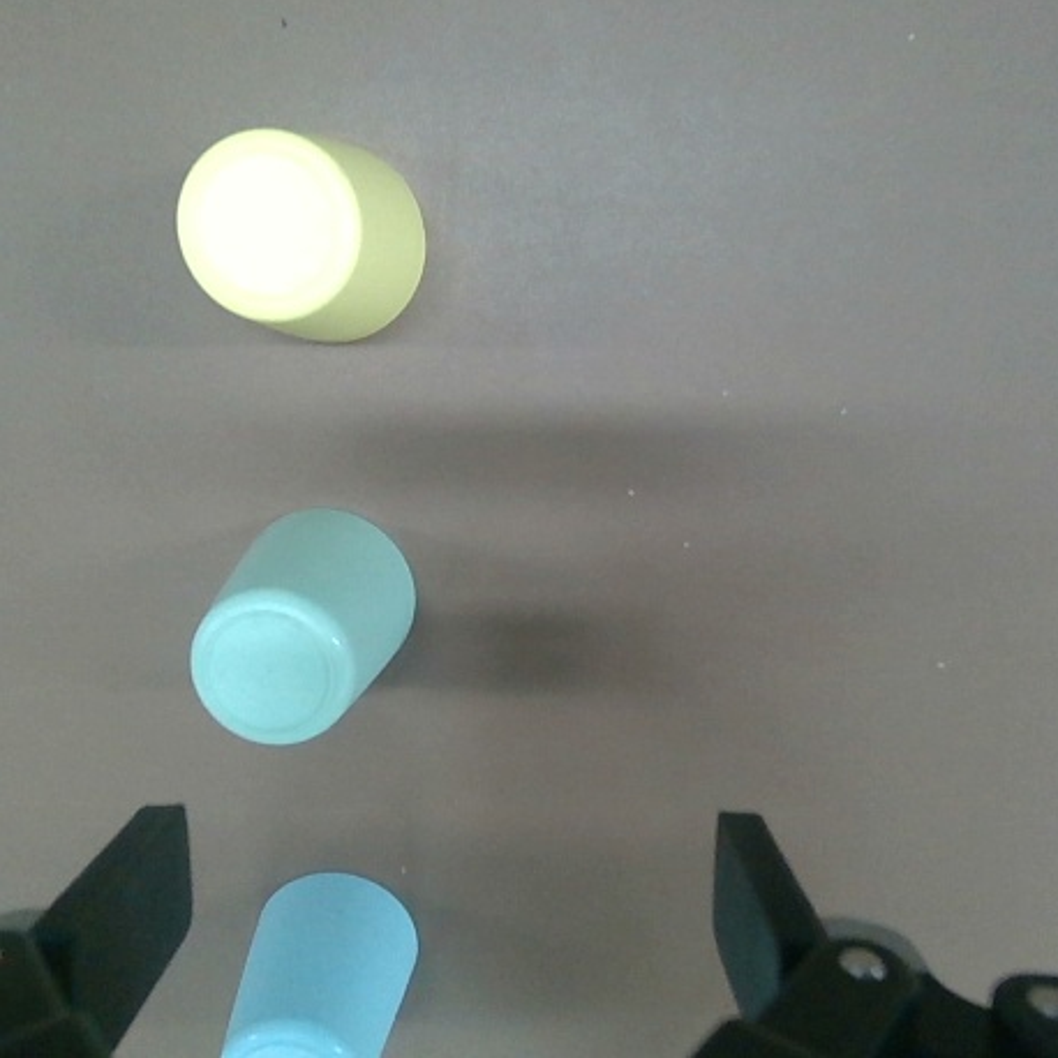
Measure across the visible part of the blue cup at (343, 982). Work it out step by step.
True size ≈ 6.9 cm
Edges: (248, 954), (402, 1000)
Size in pixels = sqrt((402 - 248)^2 + (1000 - 954)^2) = 161 px
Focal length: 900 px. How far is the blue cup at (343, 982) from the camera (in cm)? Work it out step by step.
Depth = focal length * true size / size in pixels = 900 * 6.9 / 161 = 38.6 cm
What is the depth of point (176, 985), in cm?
42.4
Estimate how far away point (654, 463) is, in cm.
36.3
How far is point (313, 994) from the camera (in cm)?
34.4
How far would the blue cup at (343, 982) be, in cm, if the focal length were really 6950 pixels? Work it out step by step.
Depth = focal length * true size / size in pixels = 6950 * 6.9 / 161 = 297.9 cm
